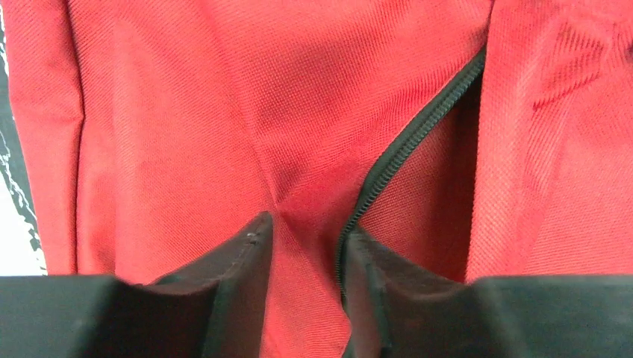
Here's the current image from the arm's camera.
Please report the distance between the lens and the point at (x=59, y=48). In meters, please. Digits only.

0.156

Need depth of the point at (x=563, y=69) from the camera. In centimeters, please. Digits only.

10.3

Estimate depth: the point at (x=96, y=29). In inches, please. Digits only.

6.0

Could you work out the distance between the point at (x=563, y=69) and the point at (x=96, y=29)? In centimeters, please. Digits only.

19.4

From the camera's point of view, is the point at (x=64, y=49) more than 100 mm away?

yes

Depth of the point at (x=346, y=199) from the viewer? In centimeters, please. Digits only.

12.9

